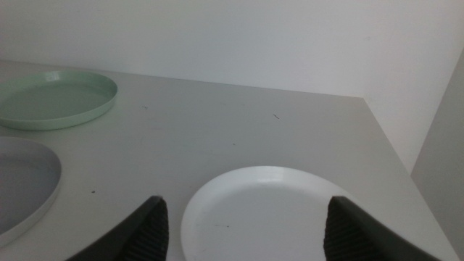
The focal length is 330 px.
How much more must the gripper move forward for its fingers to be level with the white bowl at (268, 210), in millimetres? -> approx. 202 millimetres
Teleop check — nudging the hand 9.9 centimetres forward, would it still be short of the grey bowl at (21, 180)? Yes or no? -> yes
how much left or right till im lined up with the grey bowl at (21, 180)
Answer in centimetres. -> 24.2 centimetres to the left
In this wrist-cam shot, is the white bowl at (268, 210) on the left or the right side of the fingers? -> right
